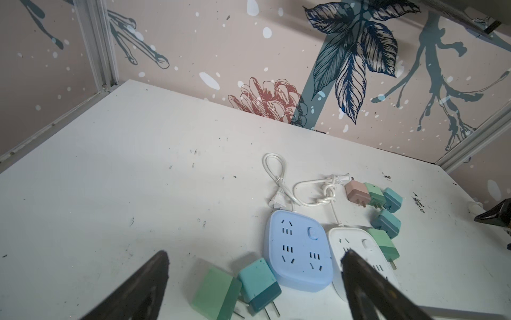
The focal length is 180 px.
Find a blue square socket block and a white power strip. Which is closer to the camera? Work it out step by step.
Blue square socket block: pixel (297, 248), depth ≈ 26.1 cm
White power strip: pixel (345, 238), depth ≈ 29.7 cm
Depths: 26.1 < 29.7
Closer to the camera: blue square socket block
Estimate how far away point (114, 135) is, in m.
0.348
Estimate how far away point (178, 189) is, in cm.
30.7
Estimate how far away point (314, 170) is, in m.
0.454
